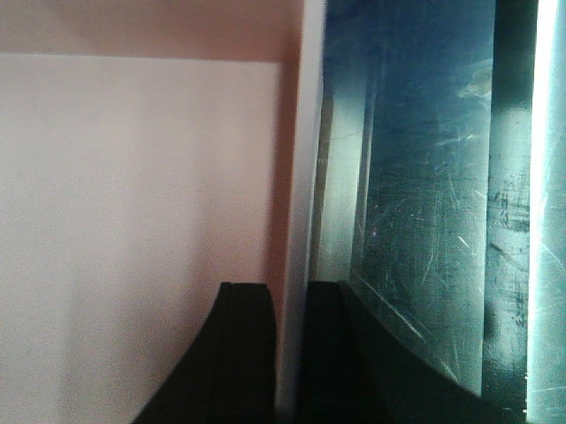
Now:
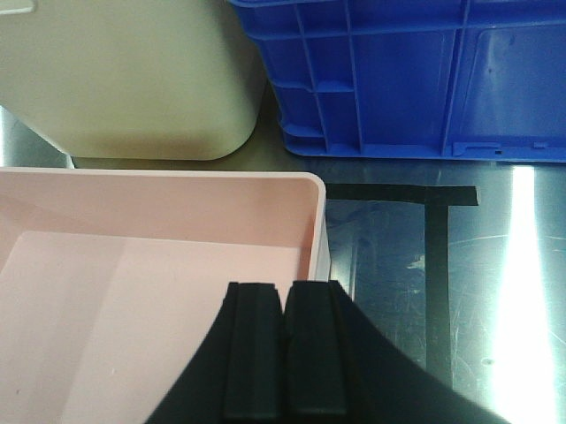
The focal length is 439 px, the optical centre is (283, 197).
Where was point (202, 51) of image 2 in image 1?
out of view
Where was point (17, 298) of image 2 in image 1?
out of view
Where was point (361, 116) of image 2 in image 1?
out of view
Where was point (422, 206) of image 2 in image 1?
out of view
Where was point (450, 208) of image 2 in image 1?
out of view
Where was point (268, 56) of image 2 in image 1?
out of view
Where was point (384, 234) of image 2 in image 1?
[417, 36]
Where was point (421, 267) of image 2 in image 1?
[484, 93]
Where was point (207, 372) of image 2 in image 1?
on the gripper
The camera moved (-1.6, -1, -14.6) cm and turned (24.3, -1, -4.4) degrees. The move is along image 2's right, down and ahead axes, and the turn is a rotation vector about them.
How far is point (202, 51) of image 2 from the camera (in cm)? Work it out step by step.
In image 1: out of view, so can't triangulate
Estimated depth ~ 30.8 cm
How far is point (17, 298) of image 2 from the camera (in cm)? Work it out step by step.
In image 1: out of view, so can't triangulate
Estimated depth ~ 38.2 cm
